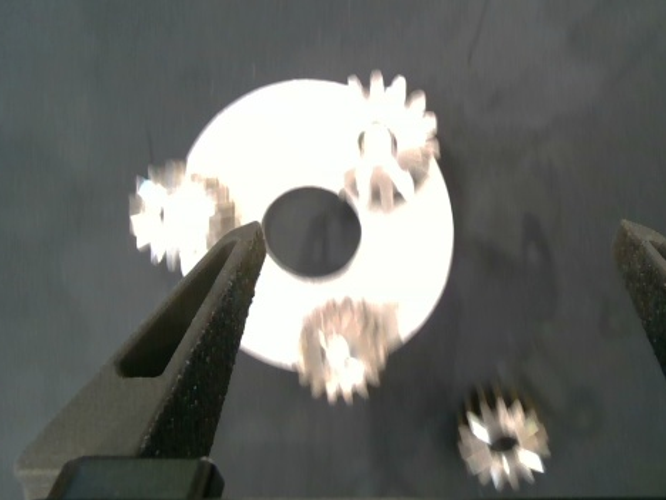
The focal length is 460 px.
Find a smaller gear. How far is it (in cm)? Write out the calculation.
Position in the image: (501, 429)
Opposite edges: (460, 438), (547, 443)
Apparent size = sqrt((547 - 460)**2 + (443 - 438)**2) = 87 px
Real size ~ 4.2 cm
Depth = focal length * real size / apparent size = 460 * 4.2 / 87 = 22.2 cm
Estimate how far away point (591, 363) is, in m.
0.23
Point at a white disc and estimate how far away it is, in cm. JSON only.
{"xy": [278, 144], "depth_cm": 21.9}
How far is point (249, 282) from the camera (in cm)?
11.3
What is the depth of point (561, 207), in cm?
22.0
